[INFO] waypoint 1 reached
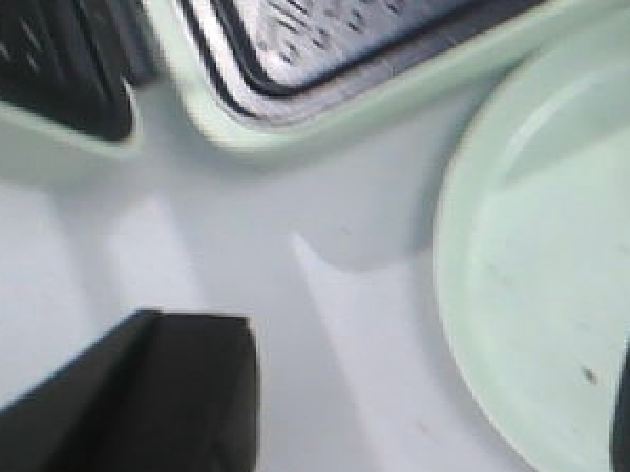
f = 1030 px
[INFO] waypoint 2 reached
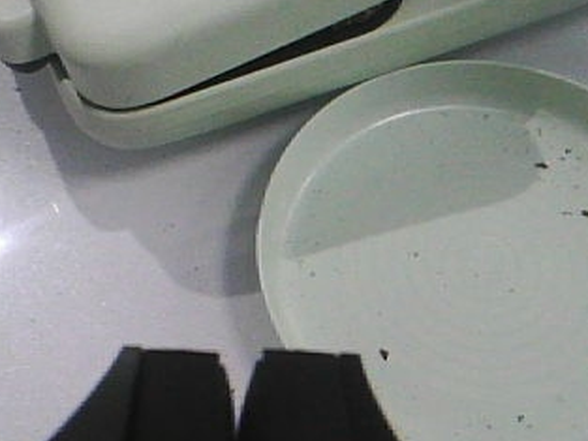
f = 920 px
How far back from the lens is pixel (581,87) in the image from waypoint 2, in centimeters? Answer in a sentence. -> Its depth is about 41.7 centimeters.
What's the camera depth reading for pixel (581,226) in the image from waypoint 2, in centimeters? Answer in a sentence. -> That's 40.4 centimeters.
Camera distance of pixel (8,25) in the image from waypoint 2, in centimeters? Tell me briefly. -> About 34.0 centimeters from the camera.
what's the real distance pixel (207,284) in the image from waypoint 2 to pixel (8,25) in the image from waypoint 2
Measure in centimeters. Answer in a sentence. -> I get 13.1 centimeters.
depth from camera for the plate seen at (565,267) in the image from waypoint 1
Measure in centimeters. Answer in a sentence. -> It's about 36.7 centimeters away.
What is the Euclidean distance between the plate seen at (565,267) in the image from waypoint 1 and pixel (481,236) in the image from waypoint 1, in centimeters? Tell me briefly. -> Just about 3.3 centimeters.
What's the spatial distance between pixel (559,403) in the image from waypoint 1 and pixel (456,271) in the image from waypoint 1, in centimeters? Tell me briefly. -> Around 5.8 centimeters.
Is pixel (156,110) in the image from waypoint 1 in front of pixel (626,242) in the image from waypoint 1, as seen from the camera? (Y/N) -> N
